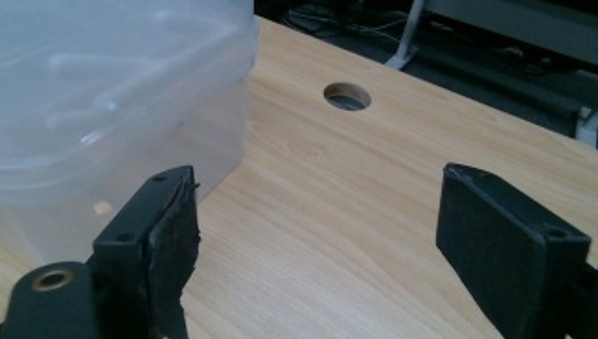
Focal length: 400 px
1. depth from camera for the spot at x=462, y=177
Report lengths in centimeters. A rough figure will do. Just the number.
9
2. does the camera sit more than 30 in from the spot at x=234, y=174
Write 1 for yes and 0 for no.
0
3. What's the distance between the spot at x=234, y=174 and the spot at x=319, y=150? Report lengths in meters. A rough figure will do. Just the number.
0.08
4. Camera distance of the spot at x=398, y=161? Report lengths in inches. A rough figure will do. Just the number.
14
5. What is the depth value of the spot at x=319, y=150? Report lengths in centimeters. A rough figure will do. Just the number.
35
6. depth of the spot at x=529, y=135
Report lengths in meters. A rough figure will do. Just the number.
0.40
